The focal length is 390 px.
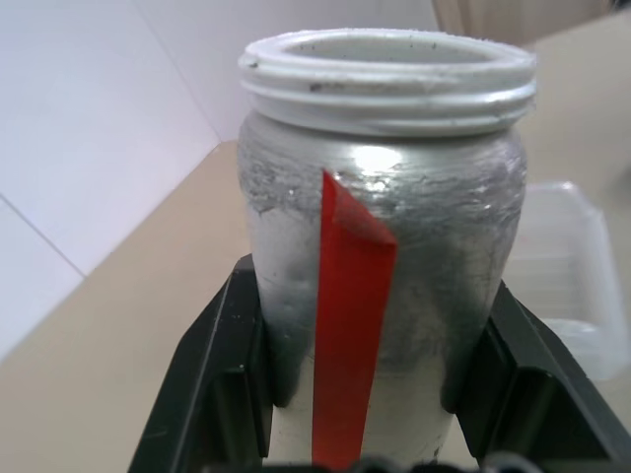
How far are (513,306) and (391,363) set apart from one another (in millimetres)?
27

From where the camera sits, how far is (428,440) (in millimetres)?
75

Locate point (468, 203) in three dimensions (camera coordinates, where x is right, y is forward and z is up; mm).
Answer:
(21, 54, 4)

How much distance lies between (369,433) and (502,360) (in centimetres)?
2.6

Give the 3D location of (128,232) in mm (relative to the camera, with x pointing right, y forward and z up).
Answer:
(-300, 611, 5)

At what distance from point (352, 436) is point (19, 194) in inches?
23.38

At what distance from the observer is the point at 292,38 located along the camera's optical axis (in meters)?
0.069

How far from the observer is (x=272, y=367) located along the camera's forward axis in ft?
0.231

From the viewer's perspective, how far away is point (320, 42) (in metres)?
0.070

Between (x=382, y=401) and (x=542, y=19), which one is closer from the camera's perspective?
(x=382, y=401)

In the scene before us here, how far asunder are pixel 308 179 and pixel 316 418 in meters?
0.041

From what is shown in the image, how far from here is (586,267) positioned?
0.214 meters

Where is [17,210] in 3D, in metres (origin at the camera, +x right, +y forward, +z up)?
(-0.389, 0.496, 0.032)

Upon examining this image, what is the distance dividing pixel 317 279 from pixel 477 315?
1.05 inches

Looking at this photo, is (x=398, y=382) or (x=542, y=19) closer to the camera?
(x=398, y=382)

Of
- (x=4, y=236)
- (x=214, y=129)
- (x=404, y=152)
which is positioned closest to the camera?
(x=404, y=152)

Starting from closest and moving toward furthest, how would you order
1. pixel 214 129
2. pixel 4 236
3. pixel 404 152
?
1. pixel 404 152
2. pixel 4 236
3. pixel 214 129

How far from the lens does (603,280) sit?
20.3 centimetres

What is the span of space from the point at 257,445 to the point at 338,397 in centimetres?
1.7

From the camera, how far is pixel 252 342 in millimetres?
61

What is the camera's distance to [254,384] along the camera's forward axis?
59 mm

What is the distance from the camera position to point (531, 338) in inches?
2.50

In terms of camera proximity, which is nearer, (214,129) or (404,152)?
(404,152)
